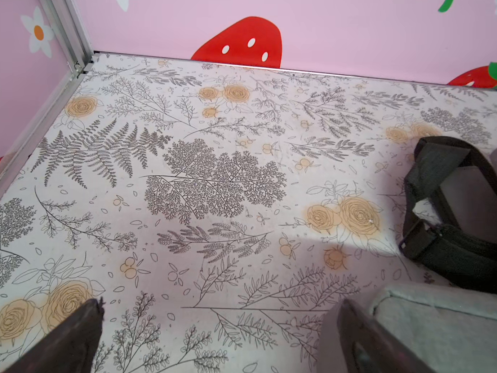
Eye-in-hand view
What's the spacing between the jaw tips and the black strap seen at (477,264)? About 8.6 inches
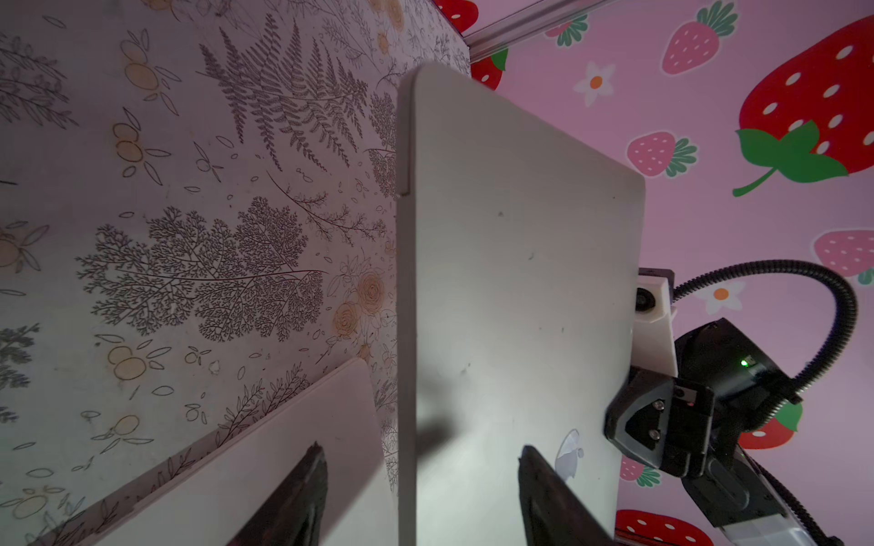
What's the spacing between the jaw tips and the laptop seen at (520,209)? About 3.3 inches
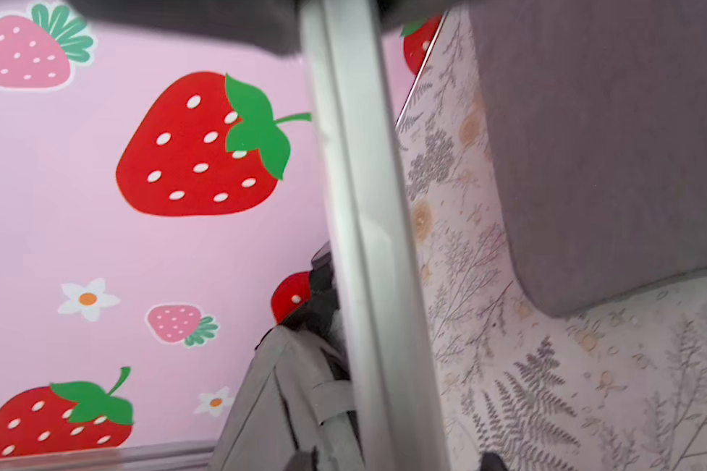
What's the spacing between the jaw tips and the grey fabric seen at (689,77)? About 9.5 inches
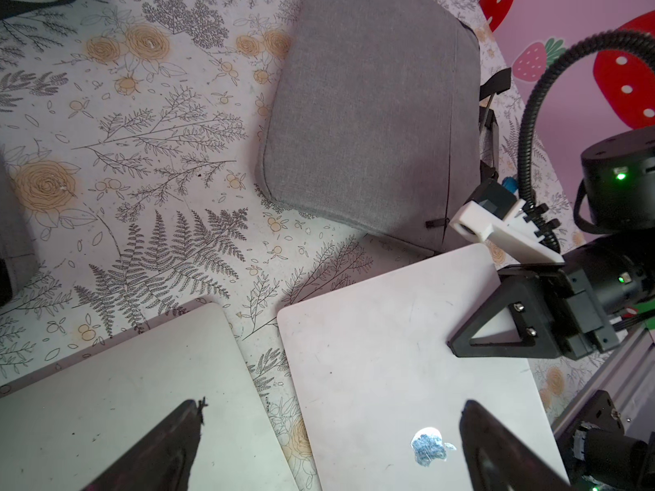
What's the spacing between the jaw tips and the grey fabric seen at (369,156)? About 10.8 inches
